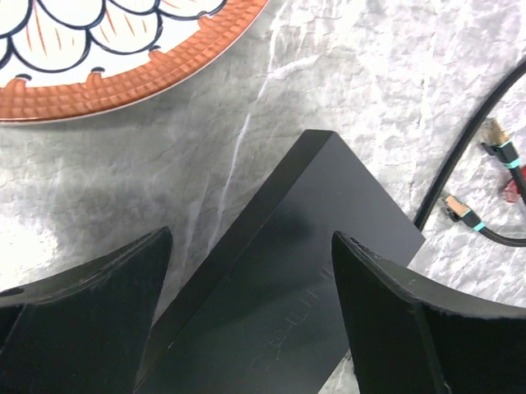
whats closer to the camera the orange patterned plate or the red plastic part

the orange patterned plate

